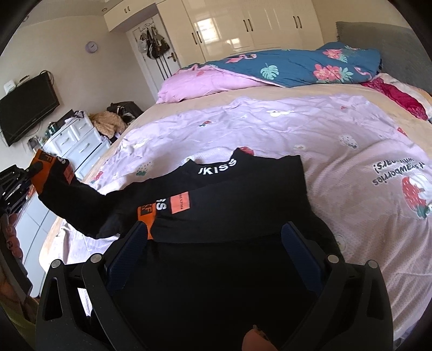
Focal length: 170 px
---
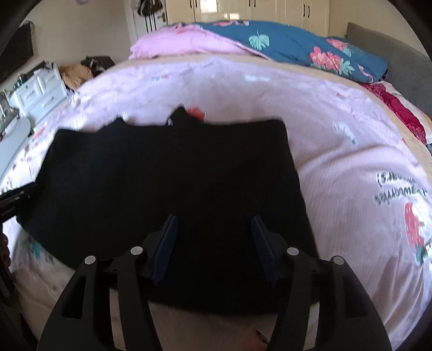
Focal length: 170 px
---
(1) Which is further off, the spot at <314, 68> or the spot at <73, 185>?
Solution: The spot at <314, 68>.
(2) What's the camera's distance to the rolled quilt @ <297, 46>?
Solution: About 560 millimetres.
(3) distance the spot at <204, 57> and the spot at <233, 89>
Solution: About 563 millimetres.
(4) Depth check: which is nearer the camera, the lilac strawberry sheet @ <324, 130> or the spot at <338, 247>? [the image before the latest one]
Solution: The spot at <338, 247>.
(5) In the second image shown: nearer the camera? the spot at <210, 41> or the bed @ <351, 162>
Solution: The bed @ <351, 162>.
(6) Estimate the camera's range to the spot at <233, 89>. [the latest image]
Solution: About 337 millimetres.
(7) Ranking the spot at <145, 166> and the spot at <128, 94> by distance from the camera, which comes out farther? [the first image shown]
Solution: The spot at <128, 94>.
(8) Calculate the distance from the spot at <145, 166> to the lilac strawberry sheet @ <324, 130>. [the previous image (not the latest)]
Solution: About 557 millimetres.
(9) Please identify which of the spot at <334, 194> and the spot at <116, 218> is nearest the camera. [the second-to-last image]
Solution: The spot at <334, 194>.
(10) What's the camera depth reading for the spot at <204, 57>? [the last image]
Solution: About 693 millimetres.
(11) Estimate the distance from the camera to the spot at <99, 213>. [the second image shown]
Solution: About 146 millimetres.
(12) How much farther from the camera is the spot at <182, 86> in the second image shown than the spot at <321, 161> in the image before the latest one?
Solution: 49 millimetres.
